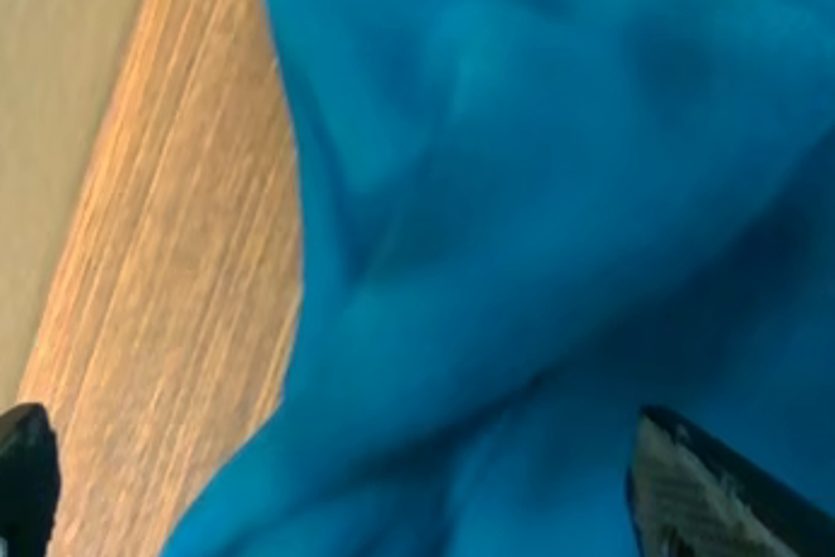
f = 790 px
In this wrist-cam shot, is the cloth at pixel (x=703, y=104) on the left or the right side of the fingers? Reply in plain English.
The cloth at pixel (x=703, y=104) lies to the gripper's right.
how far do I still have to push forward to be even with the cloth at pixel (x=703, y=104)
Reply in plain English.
The remaining forward travel before the fingers are even with the cloth at pixel (x=703, y=104) is 3.2 centimetres.
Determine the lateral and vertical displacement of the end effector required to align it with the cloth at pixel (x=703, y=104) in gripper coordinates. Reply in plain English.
The in-plane displacement from the gripper axis to the cloth at pixel (x=703, y=104) amounts to 5.1 centimetres to the right and 3.1 centimetres up.
